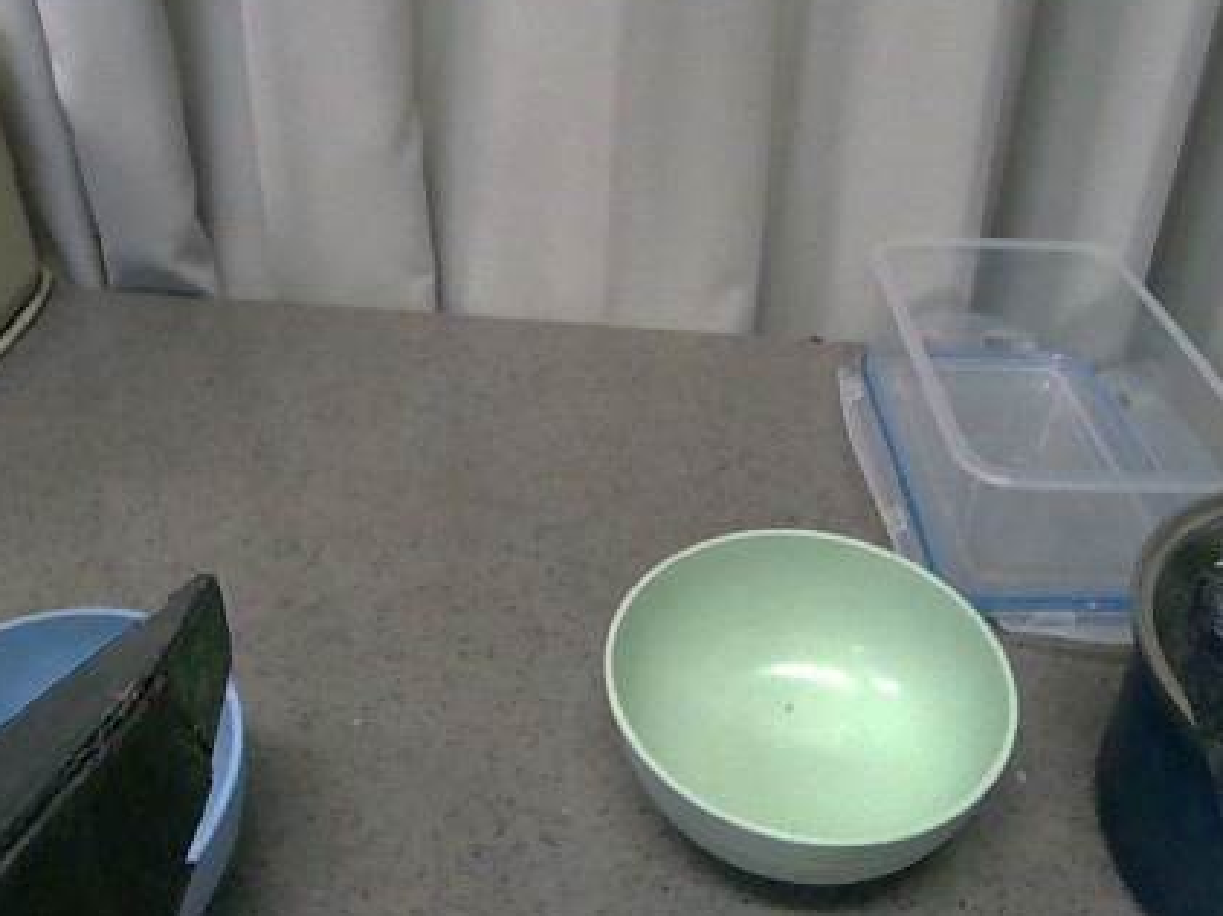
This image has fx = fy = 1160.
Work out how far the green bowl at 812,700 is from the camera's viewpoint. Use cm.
43.2 cm.
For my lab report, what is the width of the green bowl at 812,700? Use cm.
13.0 cm.
